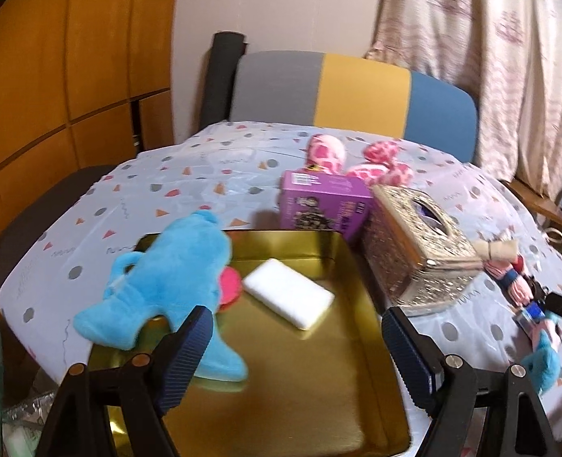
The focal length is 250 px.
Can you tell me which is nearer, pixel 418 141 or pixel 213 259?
pixel 213 259

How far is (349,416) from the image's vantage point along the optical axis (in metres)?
0.18

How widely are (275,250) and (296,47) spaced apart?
1.17 metres

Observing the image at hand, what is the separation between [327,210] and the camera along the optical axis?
0.32 m

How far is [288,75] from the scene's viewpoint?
2.996 ft

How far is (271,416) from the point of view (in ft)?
0.60

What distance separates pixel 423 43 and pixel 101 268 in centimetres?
140.5

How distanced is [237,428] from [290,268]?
21.8 cm

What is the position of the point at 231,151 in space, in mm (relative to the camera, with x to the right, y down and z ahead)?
(-135, -206, 642)

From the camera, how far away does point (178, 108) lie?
1.31m

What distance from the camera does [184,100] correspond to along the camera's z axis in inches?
50.26

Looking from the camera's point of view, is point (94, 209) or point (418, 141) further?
point (418, 141)

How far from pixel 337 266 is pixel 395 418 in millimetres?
214

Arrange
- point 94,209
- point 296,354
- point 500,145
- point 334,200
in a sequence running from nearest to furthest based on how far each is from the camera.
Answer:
1. point 296,354
2. point 334,200
3. point 94,209
4. point 500,145

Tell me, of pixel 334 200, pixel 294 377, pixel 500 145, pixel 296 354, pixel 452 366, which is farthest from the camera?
pixel 500 145

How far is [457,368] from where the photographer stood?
5.9 cm

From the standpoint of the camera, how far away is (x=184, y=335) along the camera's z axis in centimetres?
8.5

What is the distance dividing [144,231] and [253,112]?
2.610 feet

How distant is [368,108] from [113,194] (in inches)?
37.07

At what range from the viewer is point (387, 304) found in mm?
274

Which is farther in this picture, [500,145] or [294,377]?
[500,145]

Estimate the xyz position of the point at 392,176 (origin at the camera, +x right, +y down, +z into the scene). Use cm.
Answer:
(17.0, -8.2, 35.3)

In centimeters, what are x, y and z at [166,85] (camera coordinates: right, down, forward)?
(-67.3, -83.3, 117.0)
